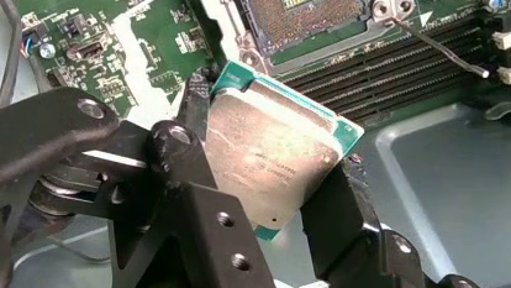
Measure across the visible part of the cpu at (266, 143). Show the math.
True size ≈ 4.2 cm
Endpoints: (212, 94), (316, 187)
Apparent size = sqrt((316 - 212)^2 + (187 - 94)^2) = 140 px
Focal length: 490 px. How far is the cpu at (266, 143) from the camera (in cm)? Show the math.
Distance = focal length * true size / apparent size = 490 * 4.2 / 140 = 14.7 cm
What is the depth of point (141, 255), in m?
0.104
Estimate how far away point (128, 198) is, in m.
0.116
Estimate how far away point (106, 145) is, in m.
0.110
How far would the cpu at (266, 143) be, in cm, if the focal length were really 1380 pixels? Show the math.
Distance = focal length * true size / apparent size = 1380 * 4.2 / 140 = 41.4 cm
